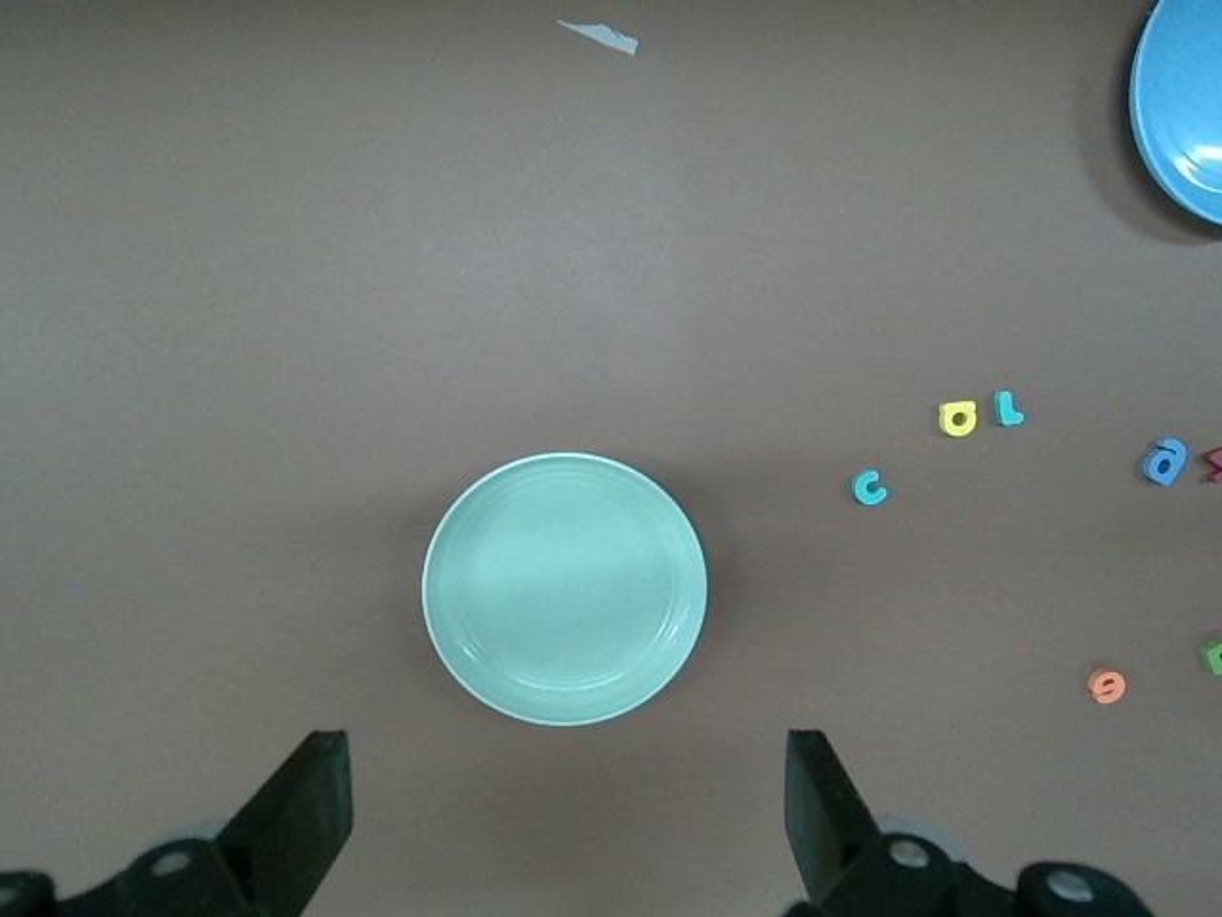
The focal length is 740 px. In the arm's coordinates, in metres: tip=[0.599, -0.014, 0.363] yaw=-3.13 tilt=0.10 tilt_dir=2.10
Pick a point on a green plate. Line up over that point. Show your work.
Green plate: at (564, 589)
Spot straight below the gripper: (577, 468)
Error right in the picture ~ -0.013 m
Error up in the picture ~ -0.089 m
Picture right, in the arm's axes = (cos(yaw), sin(yaw)) = (cos(-3.13), sin(-3.13)) = (-1.000, -0.012)
Picture up, in the arm's axes = (-sin(yaw), cos(yaw)) = (0.012, -1.000)
Move = error right * picture right + error up * picture up = -0.013 * (-1.000, -0.012) + (-0.089) * (0.012, -1.000) = (0.012, 0.089) m
Goal = tip + move = (0.599, -0.014) + (0.012, 0.089) = (0.611, 0.075) m
Length of the move = sqrt(0.012**2 + 0.089**2) = 0.090 m
Lined up to begin with (within 0.02 m)? 0.090 >= 0.02, so no
